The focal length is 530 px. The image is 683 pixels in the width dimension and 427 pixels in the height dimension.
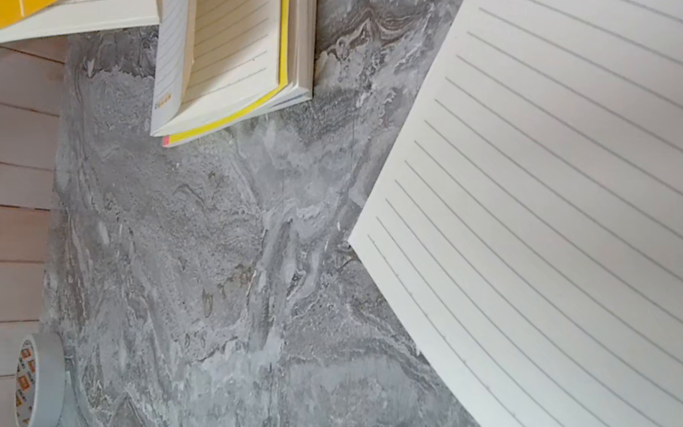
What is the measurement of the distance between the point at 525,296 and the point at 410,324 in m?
0.05

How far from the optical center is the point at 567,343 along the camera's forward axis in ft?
0.54

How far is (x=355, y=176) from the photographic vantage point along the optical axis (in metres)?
0.25

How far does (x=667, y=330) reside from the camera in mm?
144

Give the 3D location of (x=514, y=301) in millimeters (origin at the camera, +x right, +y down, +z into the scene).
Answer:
(60, 28, 180)

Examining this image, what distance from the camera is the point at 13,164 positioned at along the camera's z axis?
2.159ft

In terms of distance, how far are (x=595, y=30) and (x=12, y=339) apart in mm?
732

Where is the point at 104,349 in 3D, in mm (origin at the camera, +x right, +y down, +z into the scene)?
(-201, 108, 464)

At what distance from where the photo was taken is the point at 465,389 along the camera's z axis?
19.2cm

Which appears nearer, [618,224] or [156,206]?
[618,224]

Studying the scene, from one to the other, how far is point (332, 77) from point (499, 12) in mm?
97

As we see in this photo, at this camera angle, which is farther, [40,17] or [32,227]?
[32,227]

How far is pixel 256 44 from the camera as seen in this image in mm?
273

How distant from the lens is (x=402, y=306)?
0.714 feet

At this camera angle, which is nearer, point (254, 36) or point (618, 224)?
point (618, 224)

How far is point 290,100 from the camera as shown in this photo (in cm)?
27.6

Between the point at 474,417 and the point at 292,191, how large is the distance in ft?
0.47

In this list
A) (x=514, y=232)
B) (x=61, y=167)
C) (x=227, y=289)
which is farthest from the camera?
(x=61, y=167)

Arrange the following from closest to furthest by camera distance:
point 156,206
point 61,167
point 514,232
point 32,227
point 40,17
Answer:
point 514,232 → point 40,17 → point 156,206 → point 61,167 → point 32,227

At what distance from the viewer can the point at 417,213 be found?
0.21 metres

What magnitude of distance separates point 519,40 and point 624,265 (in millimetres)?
81

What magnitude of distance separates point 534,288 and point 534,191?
0.100 ft

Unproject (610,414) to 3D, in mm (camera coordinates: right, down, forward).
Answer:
(80, 55, 153)
